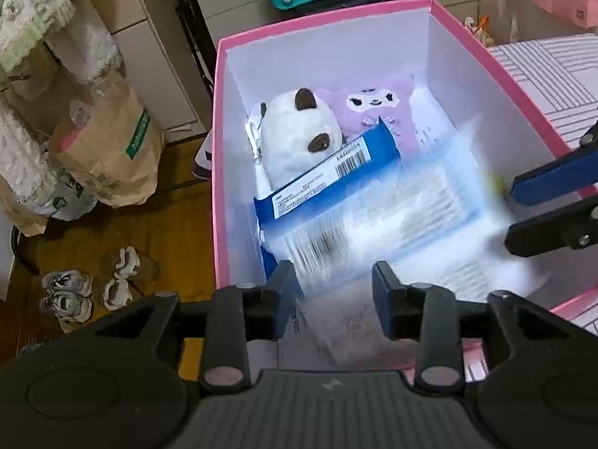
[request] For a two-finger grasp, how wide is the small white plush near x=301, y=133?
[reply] 67mm
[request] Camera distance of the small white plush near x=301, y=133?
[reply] 289mm
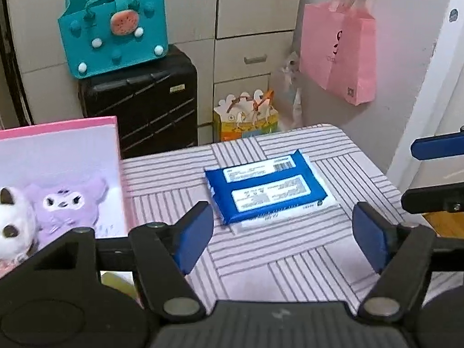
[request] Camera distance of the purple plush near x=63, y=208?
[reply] 317mm
